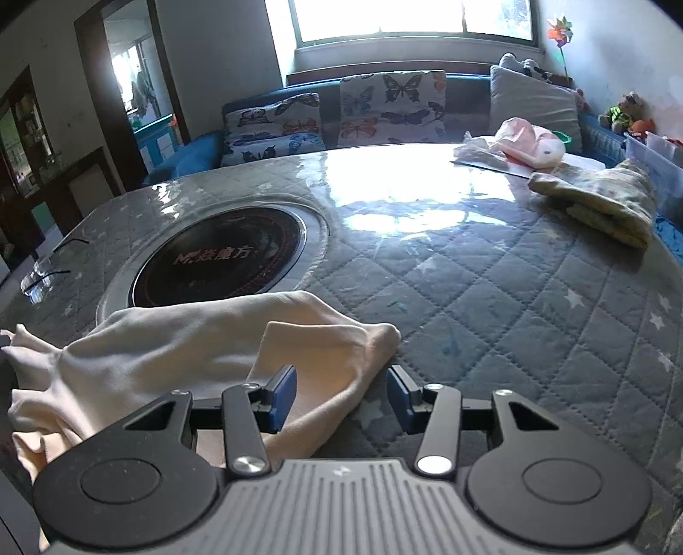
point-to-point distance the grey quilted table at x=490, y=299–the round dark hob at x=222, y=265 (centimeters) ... 28.4
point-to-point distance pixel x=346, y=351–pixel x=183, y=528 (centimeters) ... 15.3
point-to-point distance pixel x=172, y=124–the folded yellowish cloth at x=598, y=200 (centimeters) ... 415.6
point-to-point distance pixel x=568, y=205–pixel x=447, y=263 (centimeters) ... 22.5
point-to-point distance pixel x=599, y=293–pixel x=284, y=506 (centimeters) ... 31.7
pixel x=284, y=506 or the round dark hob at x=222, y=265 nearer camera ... pixel x=284, y=506
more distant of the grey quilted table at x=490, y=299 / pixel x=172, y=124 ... pixel x=172, y=124
